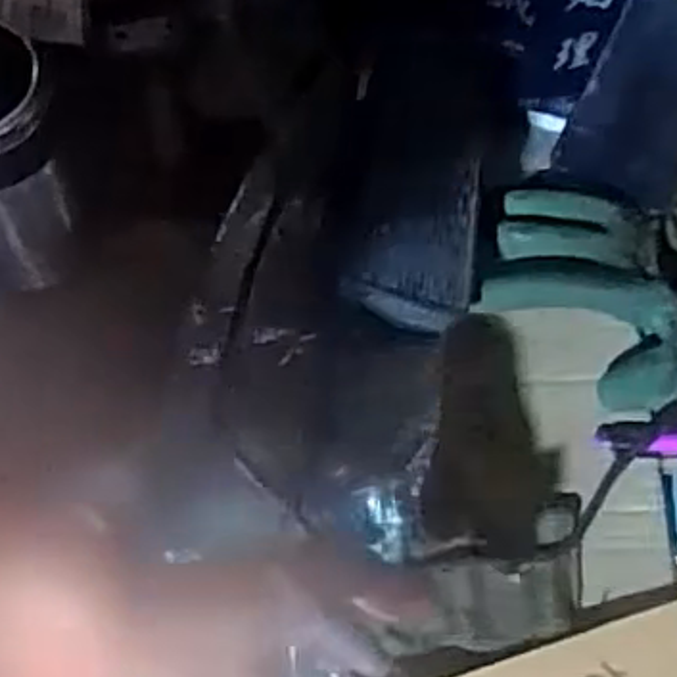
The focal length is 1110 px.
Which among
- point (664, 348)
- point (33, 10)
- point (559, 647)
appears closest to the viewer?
point (559, 647)

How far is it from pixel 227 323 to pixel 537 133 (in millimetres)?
231

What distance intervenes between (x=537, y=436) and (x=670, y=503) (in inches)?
3.08

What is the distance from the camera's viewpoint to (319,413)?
1.931 ft

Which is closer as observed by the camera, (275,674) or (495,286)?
(275,674)

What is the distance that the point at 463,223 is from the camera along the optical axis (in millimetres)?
603

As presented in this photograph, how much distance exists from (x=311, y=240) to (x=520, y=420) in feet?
0.503

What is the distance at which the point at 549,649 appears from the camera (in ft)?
1.826

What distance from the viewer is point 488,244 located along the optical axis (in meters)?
0.649

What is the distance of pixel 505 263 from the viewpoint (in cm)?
63.4

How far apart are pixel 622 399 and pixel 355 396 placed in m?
0.147

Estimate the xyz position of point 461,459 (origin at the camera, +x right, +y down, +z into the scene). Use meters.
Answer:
(0.065, 0.064, 0.596)

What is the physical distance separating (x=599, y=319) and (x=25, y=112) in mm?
334

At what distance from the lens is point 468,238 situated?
23.73 inches

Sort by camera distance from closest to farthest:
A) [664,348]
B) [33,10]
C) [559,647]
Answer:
[559,647]
[664,348]
[33,10]

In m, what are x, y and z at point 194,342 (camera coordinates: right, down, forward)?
(-0.079, 0.002, 0.607)

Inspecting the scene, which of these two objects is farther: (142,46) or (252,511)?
(142,46)

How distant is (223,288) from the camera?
619 mm

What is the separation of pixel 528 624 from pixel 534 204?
0.232m

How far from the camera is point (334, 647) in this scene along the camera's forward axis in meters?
0.443

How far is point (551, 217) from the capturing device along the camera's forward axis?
2.080 ft

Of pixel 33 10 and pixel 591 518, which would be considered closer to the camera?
pixel 591 518

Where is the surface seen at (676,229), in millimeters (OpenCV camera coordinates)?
(198, -64, 653)
